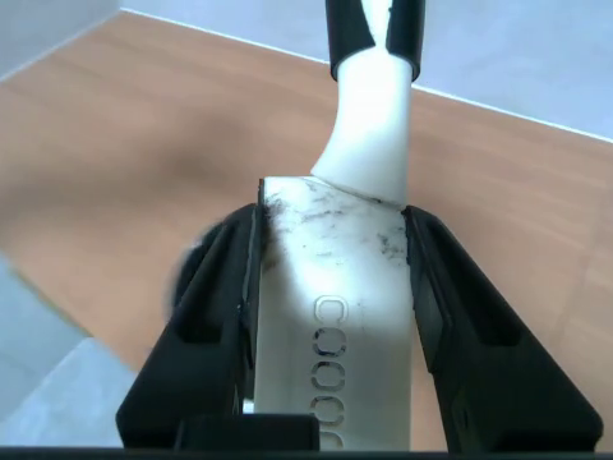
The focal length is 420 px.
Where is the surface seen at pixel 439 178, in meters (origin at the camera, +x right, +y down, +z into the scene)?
(0.191, -0.074, 0.603)

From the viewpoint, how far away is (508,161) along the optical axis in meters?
0.609

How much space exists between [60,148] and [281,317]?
2.625 ft

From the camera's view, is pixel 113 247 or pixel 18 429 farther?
pixel 18 429

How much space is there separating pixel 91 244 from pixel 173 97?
0.368m

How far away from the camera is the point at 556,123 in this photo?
61.5cm

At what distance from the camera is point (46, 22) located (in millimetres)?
918

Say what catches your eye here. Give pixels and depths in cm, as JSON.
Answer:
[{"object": "utensil", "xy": [335, 294], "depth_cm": 11.5}]

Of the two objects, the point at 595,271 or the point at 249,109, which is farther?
the point at 249,109

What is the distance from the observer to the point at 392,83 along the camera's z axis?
0.128m

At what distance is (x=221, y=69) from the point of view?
877mm

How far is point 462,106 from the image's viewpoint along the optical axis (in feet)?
2.267

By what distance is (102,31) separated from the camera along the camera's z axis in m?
1.015

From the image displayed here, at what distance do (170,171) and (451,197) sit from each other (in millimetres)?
433

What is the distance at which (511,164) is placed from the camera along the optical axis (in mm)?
606

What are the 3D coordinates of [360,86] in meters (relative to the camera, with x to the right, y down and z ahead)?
(0.017, -0.044, 0.128)

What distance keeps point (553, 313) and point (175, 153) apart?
1.948 ft
